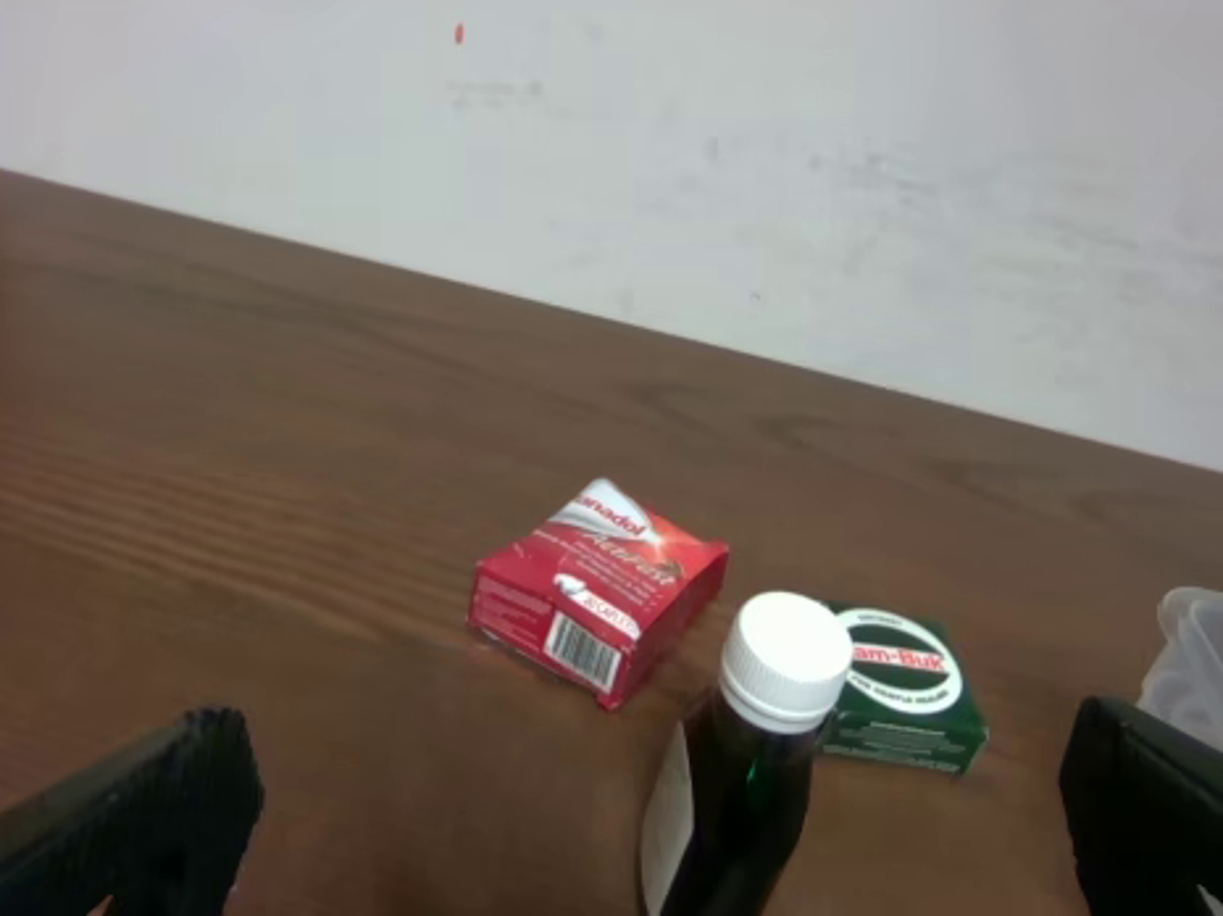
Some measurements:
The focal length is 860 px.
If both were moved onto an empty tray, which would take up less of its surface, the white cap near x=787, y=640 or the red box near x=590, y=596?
the white cap

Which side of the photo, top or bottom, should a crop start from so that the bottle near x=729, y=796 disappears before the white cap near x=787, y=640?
bottom

